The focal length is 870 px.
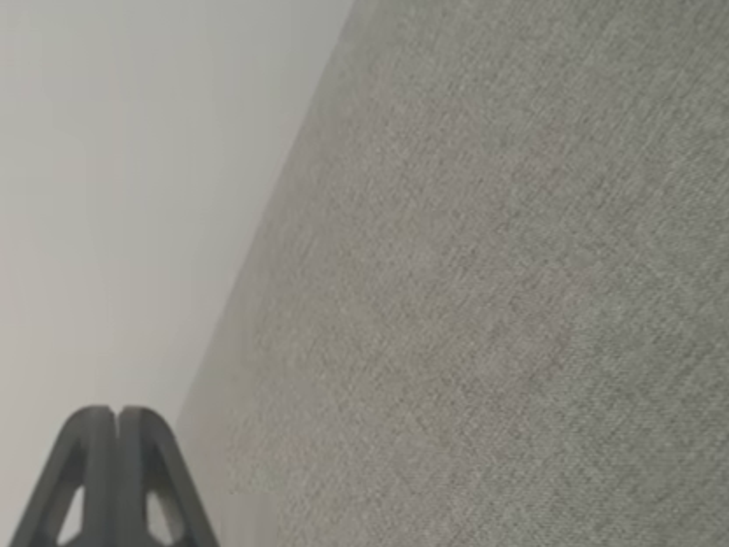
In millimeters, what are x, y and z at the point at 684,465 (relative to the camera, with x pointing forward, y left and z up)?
(186, -58, -36)

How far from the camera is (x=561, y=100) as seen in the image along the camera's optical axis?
23.9cm

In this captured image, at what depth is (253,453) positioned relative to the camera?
1.161ft

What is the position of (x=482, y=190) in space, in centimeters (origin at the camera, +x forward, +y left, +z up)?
(25.8, -3.1, 2.3)

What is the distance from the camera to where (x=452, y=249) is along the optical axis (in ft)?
0.864

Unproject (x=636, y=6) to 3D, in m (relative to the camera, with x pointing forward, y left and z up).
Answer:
(0.224, -0.060, 0.062)

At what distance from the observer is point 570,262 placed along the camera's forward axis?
0.731 feet

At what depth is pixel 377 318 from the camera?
0.292 metres

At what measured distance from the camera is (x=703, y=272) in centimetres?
19.1

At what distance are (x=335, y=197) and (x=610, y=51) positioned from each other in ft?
0.450

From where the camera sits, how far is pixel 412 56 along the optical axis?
1.037ft

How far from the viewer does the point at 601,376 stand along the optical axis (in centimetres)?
20.7

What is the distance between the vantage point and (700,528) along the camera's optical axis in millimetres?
181
